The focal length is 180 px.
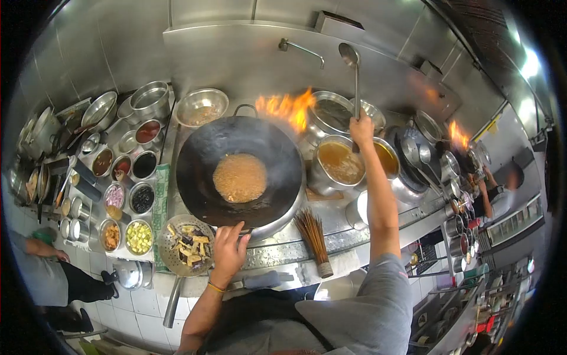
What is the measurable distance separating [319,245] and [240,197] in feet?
1.130

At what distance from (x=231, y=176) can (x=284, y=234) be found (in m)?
0.323

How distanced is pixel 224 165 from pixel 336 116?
2.063 feet

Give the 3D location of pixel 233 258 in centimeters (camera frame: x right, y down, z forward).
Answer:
(-11.8, 21.6, 40.6)

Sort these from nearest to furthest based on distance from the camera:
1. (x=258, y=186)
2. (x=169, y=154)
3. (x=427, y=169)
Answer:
(x=258, y=186), (x=169, y=154), (x=427, y=169)

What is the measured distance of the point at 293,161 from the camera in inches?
25.20

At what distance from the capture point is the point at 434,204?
0.926 m

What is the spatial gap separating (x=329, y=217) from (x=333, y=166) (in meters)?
0.238

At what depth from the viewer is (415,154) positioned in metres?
0.912

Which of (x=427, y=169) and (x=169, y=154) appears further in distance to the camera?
(x=427, y=169)

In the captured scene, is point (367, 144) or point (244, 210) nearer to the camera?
point (367, 144)

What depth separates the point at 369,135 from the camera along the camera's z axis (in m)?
0.457

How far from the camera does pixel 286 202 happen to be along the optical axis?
0.591 metres

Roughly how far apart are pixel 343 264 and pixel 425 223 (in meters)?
0.665

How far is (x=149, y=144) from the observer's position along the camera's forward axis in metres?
0.699

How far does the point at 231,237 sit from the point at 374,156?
0.424 m

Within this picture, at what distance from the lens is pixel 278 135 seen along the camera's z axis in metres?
0.685

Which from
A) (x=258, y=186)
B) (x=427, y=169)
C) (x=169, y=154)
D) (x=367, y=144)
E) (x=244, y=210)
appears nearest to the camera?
(x=367, y=144)

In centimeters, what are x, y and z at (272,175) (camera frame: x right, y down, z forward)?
(-2.9, 1.6, 65.0)

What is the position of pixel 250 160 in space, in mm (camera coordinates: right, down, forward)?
(-119, -40, 709)

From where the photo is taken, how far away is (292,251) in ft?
2.258

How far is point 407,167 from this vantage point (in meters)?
0.825

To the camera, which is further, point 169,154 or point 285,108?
point 169,154
